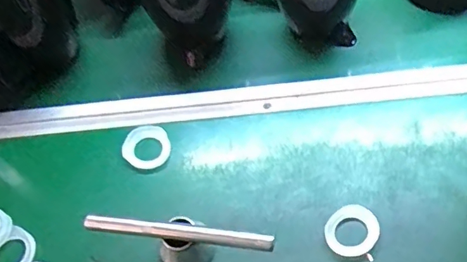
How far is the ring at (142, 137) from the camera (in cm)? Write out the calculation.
Edges: (121, 148), (171, 148)
Actual size ~ 6.3 cm
Apparent size = 171 - 121 = 50 px
Focal length ~ 490 px
Depth = focal length * actual size / apparent size = 490 * 6.3 / 50 = 61.7 cm
